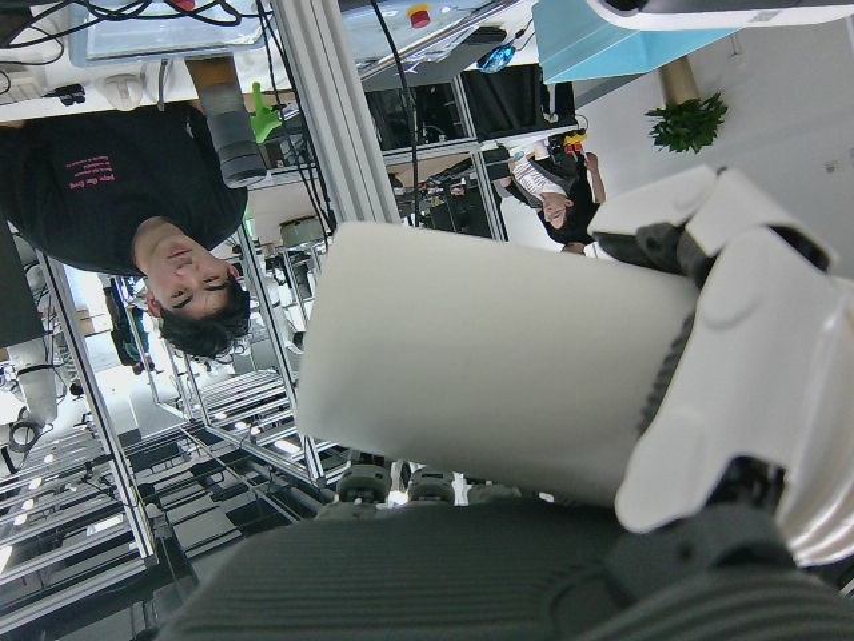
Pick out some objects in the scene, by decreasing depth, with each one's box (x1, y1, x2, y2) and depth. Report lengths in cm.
1. light blue box: [532, 0, 737, 83], 102.4 cm
2. light blue box: [69, 0, 263, 68], 87.6 cm

